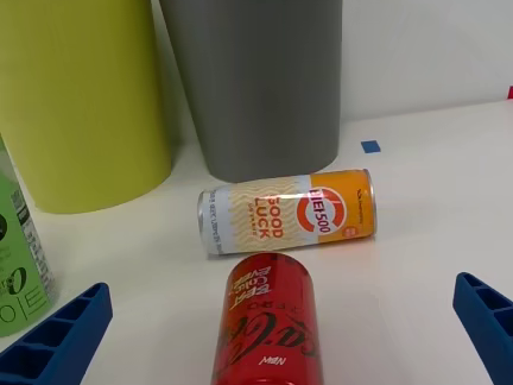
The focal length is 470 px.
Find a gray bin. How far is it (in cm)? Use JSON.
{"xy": [257, 55], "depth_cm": 43.1}
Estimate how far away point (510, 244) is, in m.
0.338
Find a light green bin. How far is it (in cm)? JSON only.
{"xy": [81, 89], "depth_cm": 43.1}
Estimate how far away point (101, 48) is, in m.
0.427
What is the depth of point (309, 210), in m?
0.345
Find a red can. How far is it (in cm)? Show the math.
Pixel: (266, 361)
Edge pixels: (214, 367), (321, 367)
Span in pixels = 321 - 214 = 107 px
Physical span ≈ 4.8 cm
Depth = focal length · physical span / span in pixels = 470 · 4.8 / 107 = 21.1 cm
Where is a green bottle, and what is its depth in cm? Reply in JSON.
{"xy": [18, 257], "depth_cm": 30.6}
